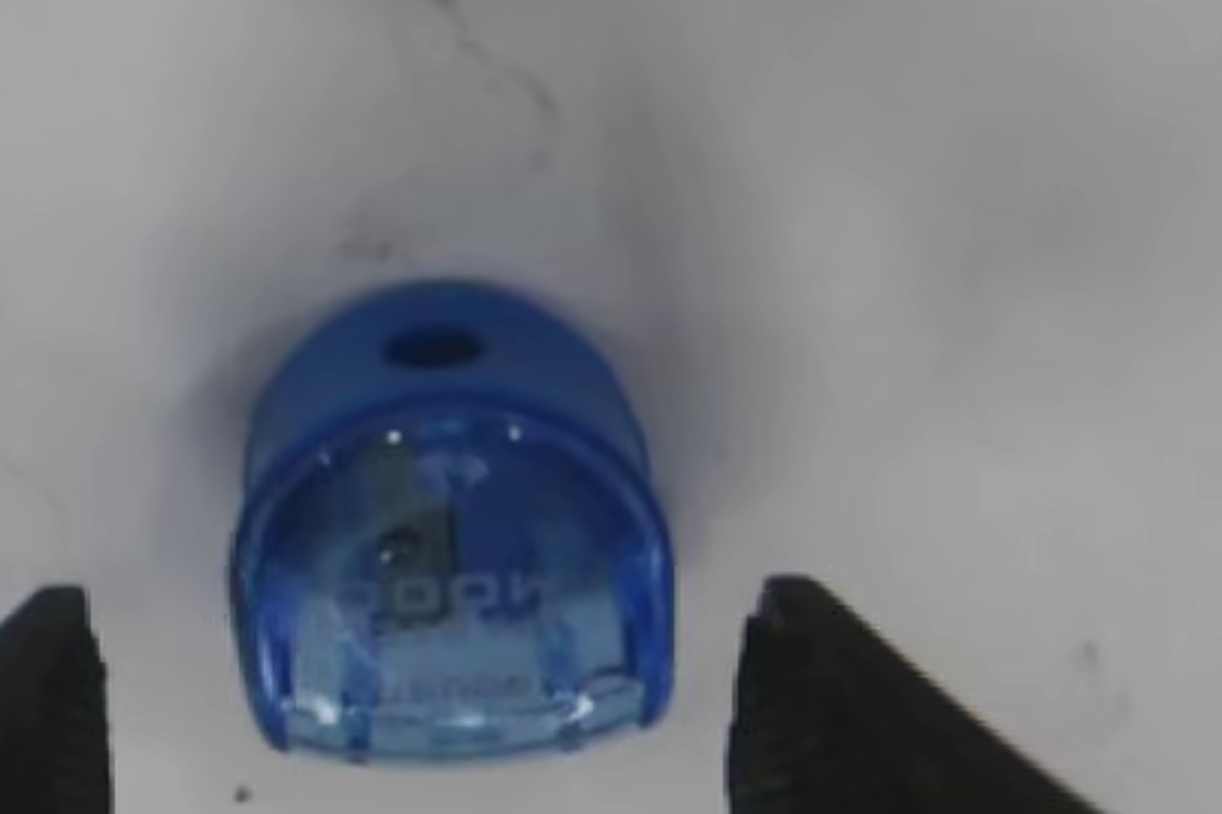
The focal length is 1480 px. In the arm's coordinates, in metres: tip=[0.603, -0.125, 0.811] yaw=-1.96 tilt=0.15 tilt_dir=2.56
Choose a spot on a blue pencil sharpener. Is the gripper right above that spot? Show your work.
Blue pencil sharpener: pixel (455, 525)
Spot straight below the gripper: (412, 626)
Gap right in the picture ≈ 0.004 m
Gap up in the picture ≈ 0.012 m
Picture right, in the arm's axes = (cos(yaw), sin(yaw)) = (cos(-1.96), sin(-1.96)) = (-0.379, -0.925)
Picture up, in the arm's axes = (-sin(yaw), cos(yaw)) = (0.925, -0.379)
Move = gap right × picture right + gap up × picture up = 0.004 × (-0.379, -0.925) + 0.012 × (0.925, -0.379) = (0.010, -0.008) m
Goal = tip + move = (0.603, -0.125) + (0.010, -0.008) = (0.613, -0.133) m
Length of the move = √(0.010² + (-0.008)²) = 0.013 m
Lined up (within 0.02 m)? 0.013 < 0.02, so yes
